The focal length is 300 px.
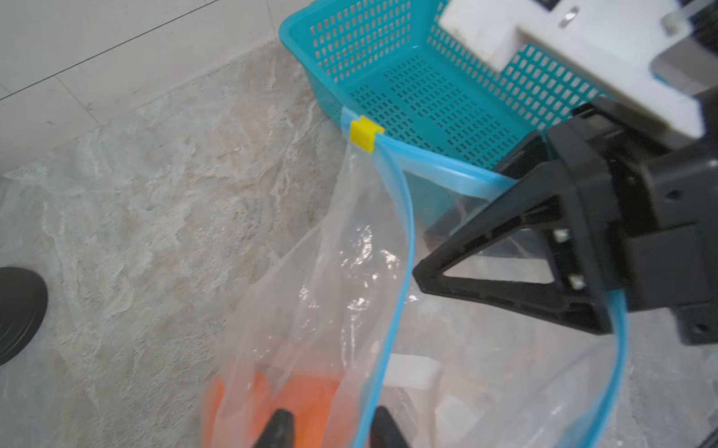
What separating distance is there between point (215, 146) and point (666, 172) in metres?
0.453

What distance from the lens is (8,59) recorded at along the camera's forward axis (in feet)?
1.207

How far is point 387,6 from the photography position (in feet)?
1.467

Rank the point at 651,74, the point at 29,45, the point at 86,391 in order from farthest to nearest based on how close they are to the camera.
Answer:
the point at 29,45 > the point at 86,391 > the point at 651,74

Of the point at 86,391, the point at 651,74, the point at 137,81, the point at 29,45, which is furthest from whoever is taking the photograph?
the point at 137,81

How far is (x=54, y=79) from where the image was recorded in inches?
15.97

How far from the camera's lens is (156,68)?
0.468 m

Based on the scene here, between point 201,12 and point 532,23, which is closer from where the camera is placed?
point 532,23

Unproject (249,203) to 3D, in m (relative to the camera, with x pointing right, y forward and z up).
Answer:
(-0.145, 0.385, 0.024)

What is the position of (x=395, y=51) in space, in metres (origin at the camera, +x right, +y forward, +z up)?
(0.053, 0.498, 0.251)

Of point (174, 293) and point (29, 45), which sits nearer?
point (174, 293)

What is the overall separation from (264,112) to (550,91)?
1.243 feet

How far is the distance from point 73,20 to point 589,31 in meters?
0.560

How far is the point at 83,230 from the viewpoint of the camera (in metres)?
0.361

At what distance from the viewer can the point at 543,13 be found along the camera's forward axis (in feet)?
0.382

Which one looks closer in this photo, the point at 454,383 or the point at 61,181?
the point at 454,383

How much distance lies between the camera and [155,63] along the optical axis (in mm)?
462

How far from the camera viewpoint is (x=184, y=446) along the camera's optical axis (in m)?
0.260

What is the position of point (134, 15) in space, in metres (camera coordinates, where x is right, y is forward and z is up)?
(-0.315, 0.413, 0.272)

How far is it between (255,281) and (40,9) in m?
0.421

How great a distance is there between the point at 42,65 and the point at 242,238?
0.366m

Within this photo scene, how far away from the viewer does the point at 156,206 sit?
1.249 feet

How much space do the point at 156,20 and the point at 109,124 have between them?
161 mm
